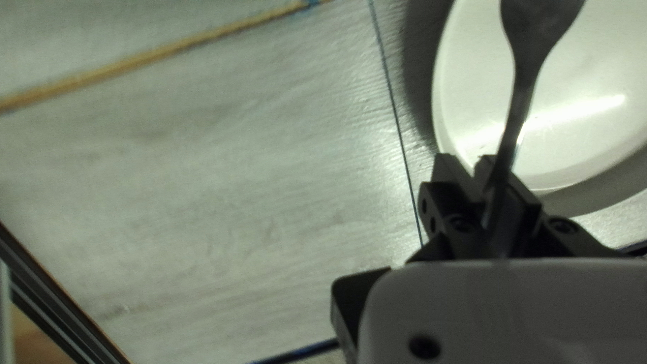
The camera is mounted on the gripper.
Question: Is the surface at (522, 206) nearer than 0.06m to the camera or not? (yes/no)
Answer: No.

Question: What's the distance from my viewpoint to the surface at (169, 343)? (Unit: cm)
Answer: 34.3cm.

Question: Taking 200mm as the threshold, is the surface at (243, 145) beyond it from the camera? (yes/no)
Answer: Yes.

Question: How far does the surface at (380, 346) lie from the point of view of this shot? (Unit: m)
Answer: 0.067m.

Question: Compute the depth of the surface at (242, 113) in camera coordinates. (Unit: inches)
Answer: 9.7in.

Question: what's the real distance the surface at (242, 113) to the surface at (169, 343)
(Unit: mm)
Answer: 240mm.

